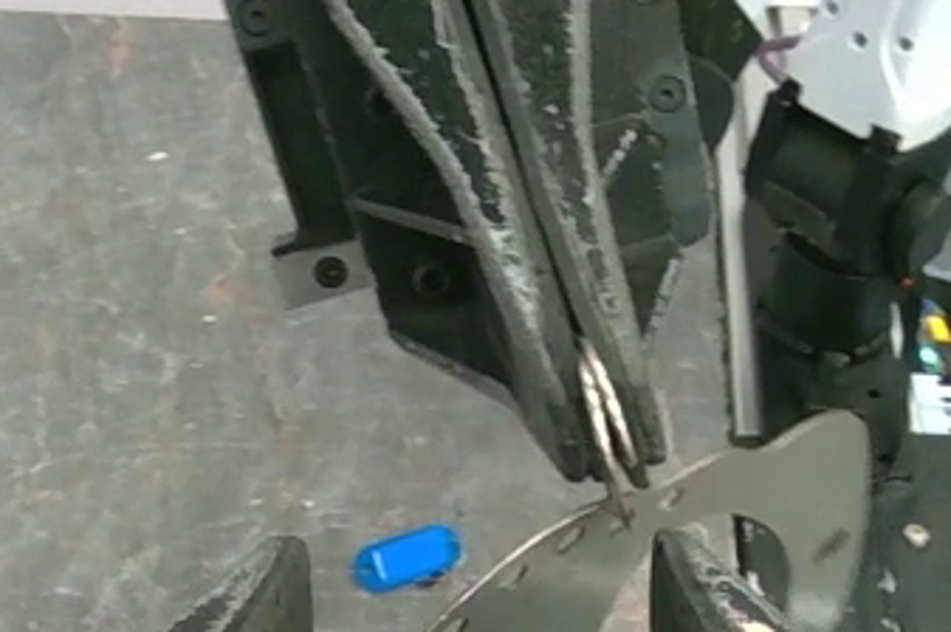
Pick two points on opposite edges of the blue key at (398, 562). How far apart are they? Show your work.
Real size ≈ 4.8 cm
Endpoints: (353, 574), (460, 547)
Size in the image = √((460 - 353)² + (574 - 547)²) = 110 px
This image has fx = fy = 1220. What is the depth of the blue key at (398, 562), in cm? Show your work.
Distance = focal length × real size / size in the image = 1220 × 4.8 / 110 = 53.2 cm
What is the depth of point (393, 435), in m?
0.584
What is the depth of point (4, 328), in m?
0.629
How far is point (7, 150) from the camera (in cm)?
72.6
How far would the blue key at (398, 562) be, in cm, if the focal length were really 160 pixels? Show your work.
Distance = focal length × real size / size in the image = 160 × 4.8 / 110 = 7.0 cm
